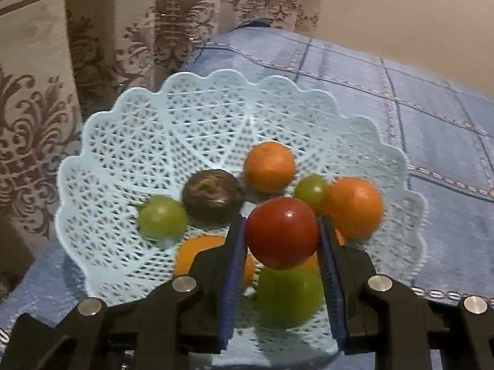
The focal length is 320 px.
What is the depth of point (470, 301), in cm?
6.3
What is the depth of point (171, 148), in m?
0.23
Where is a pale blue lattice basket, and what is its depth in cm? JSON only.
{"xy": [141, 149], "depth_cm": 21.4}
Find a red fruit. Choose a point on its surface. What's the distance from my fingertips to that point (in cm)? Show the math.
Where the fingertips would meet: pixel (279, 229), depth ~ 13.1 cm
Red fruit: pixel (281, 230), depth ~ 10.7 cm
Ahead = object depth - fingertip depth = 10.7 - 13.1 = -2.4 cm
Right of the fingertips ~ 0.1 cm
Down from the fingertips ~ -0.6 cm
Straight-line distance = sqrt(ahead**2 + right**2 + down**2) = sqrt((-2.4)**2 + 0.1**2 + (-0.6)**2) = 2.5 cm
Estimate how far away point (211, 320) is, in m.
0.07
